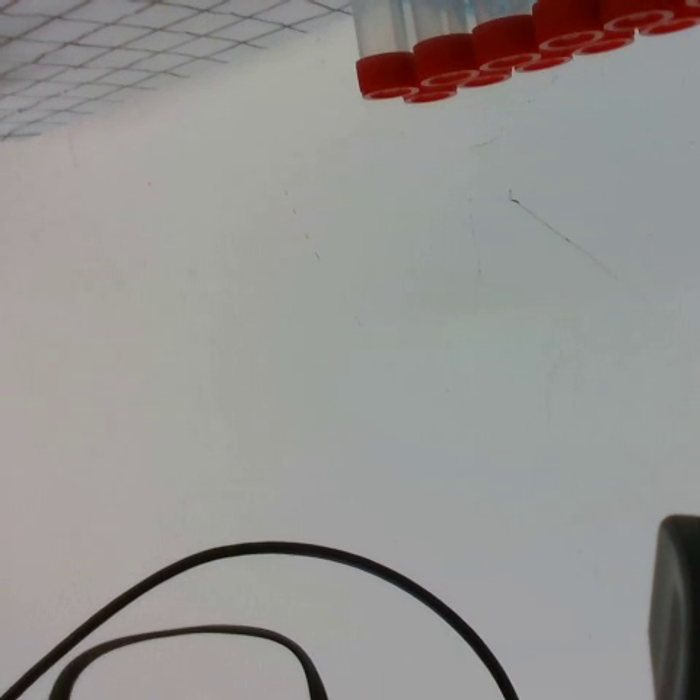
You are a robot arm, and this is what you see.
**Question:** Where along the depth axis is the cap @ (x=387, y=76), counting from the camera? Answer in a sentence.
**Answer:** I'd say 42.1 centimetres.

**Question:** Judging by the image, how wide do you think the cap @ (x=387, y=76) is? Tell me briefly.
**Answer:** Something like 2.8 centimetres.

